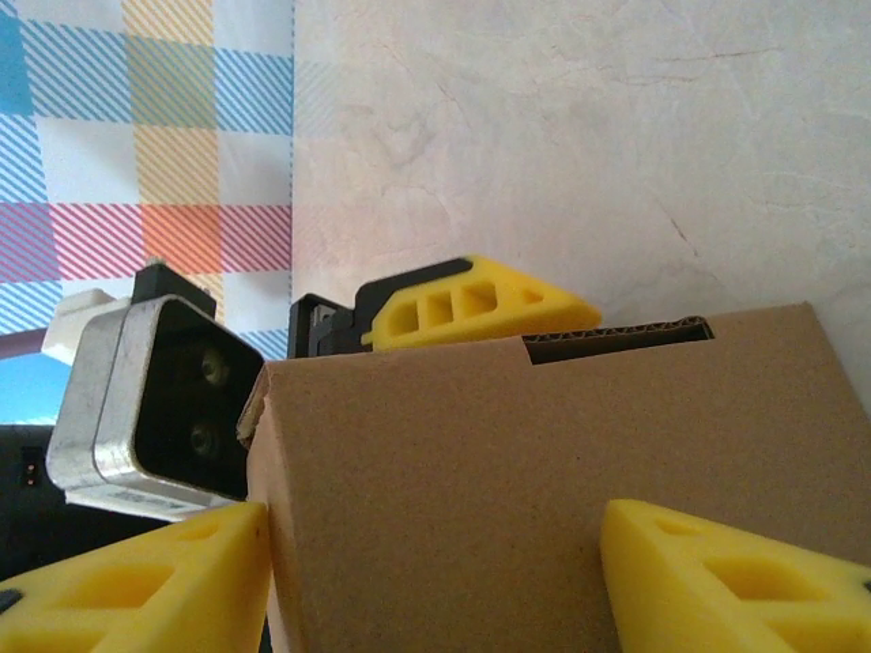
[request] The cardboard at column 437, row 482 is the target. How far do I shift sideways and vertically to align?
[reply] left: 0 mm / up: 11 mm
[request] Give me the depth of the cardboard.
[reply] roughly 87 mm
